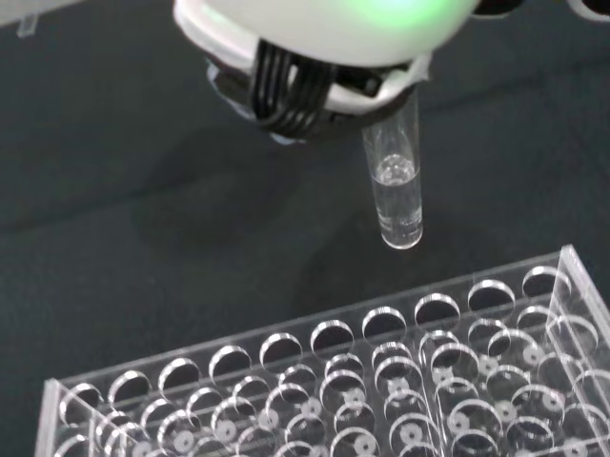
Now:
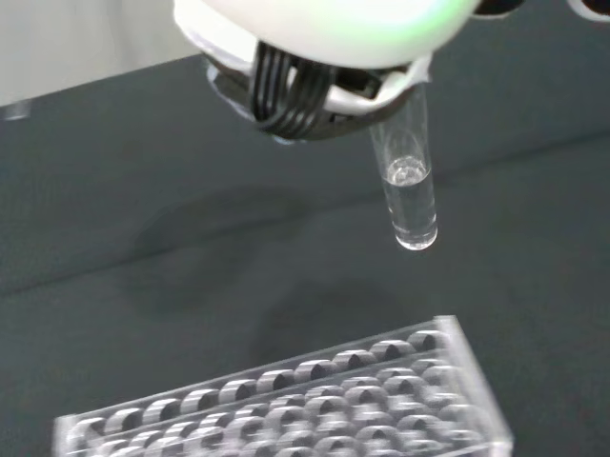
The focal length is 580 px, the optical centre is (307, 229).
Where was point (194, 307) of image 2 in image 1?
[223, 245]
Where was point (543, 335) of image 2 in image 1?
out of view
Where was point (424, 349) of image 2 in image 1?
[531, 297]
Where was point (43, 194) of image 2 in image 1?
[46, 117]
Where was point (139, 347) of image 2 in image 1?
[157, 293]
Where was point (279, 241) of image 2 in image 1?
[326, 166]
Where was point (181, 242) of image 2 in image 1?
[206, 169]
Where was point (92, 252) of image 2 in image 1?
[102, 182]
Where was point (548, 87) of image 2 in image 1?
out of view
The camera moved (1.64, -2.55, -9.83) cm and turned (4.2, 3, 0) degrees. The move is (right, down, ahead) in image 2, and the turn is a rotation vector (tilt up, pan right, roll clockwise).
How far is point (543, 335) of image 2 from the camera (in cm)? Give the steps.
Match in image 1: out of view, so can't triangulate
Depth ≈ 42.1 cm
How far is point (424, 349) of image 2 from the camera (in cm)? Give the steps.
Match in image 1: (531, 297)
Lens distortion: small
With the camera's turn undone = (531, 297) rotated by (-4.2, -3, 0) degrees = (499, 339)
Parallax in x = 499 - 424 = 75 px
Pixels from centre = 499 - 307 = 192 px
Depth = (focal length · move right - pixels from centre · move ahead) / parallax = (580 · 1.64 - 192 · (-9.83)) / 75 = (951.2 - (-1887.36)) / 75 = 2838.56 / 75 = 37.8 cm
